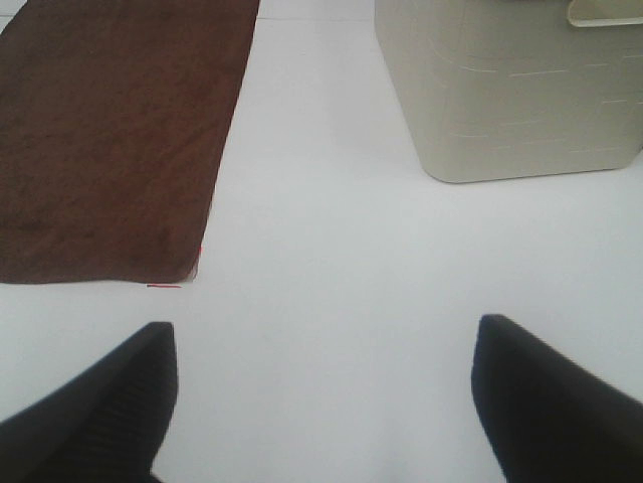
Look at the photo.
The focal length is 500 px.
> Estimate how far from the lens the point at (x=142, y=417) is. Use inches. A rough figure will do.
4 in or so.
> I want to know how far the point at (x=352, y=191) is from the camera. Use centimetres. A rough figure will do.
It's 44 cm away.
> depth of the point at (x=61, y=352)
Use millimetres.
About 351 mm from the camera.
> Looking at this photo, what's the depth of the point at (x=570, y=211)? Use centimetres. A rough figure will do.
I'd estimate 42 cm.
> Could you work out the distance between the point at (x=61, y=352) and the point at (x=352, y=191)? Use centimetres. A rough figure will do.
Close to 25 cm.
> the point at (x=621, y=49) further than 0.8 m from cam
No
